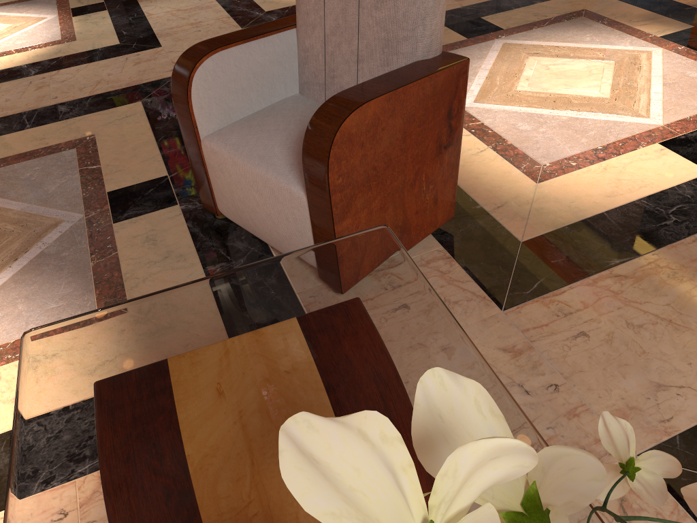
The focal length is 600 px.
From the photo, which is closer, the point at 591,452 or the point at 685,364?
the point at 591,452

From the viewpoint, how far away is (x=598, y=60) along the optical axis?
2.96 metres

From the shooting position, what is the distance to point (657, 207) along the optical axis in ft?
6.59

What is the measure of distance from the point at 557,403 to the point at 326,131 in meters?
0.86

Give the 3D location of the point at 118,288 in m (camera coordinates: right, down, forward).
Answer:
(-0.73, 0.16, 1.92)

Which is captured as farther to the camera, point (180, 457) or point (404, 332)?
point (404, 332)

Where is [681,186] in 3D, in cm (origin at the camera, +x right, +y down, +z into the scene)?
(115, -18, 209)

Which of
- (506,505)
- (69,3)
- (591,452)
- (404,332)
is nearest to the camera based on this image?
(506,505)

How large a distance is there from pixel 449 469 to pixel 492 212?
1848 millimetres

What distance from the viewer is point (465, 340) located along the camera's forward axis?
0.99 m

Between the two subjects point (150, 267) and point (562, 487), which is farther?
point (150, 267)

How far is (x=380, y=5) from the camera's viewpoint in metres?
1.67

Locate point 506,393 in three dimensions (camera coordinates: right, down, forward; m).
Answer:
(0.24, 0.23, 0.90)

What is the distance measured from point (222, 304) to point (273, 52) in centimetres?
113

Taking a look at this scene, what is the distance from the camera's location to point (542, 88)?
277cm

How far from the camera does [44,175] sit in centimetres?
254

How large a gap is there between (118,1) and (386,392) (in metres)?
4.46

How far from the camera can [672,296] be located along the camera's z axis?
1.69 meters

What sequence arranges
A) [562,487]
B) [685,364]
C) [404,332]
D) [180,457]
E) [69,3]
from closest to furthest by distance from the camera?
[562,487]
[180,457]
[404,332]
[685,364]
[69,3]

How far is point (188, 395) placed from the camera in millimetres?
949

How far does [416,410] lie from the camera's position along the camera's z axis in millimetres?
383

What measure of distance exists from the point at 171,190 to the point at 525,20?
2304mm

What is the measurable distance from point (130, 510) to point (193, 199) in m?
1.60
